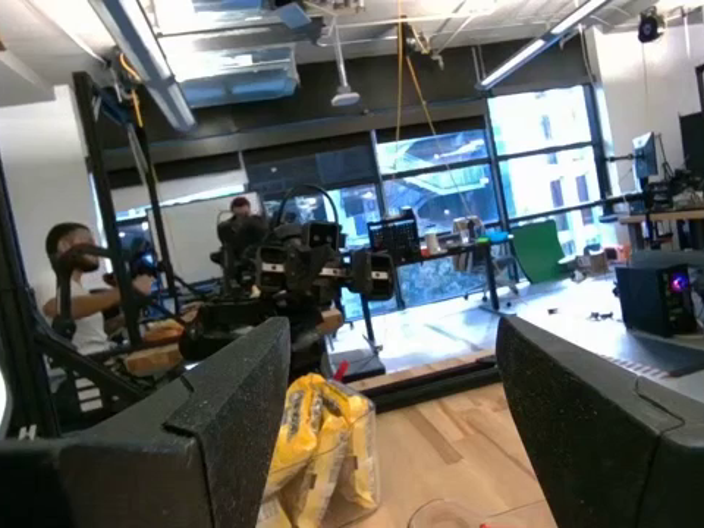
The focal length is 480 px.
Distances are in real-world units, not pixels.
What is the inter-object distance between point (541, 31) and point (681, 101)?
1.441 m

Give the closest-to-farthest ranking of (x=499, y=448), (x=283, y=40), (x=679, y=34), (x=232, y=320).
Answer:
(x=499, y=448) < (x=232, y=320) < (x=283, y=40) < (x=679, y=34)

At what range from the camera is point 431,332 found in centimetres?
345.6

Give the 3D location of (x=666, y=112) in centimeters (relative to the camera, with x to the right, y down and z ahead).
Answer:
(293.2, -141.4, 443.7)

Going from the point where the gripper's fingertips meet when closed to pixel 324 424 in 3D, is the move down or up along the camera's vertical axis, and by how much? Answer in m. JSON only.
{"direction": "down", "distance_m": 0.143}

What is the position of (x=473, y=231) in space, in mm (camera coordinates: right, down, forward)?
(738, -202, 2956)

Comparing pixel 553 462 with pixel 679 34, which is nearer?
pixel 553 462

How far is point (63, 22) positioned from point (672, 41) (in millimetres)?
5016

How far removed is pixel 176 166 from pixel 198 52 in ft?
3.548

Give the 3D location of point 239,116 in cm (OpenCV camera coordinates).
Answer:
(-103.1, -135.5, 446.3)

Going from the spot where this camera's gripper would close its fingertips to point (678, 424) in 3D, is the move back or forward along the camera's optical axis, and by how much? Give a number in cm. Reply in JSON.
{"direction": "back", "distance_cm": 4.8}

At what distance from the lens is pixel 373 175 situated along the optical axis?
15.168 feet

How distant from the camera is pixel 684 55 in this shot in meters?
4.377

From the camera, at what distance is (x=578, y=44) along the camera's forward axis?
4882mm

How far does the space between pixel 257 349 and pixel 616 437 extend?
6.0 cm

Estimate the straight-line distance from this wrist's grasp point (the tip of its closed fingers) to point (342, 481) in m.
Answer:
0.460

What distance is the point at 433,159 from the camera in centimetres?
470.5

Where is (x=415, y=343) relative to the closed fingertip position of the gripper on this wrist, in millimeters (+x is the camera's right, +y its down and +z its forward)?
(415, 516, 3141)

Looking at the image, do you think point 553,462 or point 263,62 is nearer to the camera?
point 553,462

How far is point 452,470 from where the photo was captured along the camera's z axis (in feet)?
1.761

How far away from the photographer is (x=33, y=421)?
0.677 m

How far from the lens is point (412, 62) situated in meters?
4.702

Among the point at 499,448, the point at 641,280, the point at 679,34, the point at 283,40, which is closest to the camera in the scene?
the point at 499,448

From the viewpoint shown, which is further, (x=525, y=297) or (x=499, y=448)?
(x=525, y=297)

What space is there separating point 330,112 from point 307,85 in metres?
0.326

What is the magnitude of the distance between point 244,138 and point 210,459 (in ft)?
15.290

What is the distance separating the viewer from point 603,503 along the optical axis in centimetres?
7.0
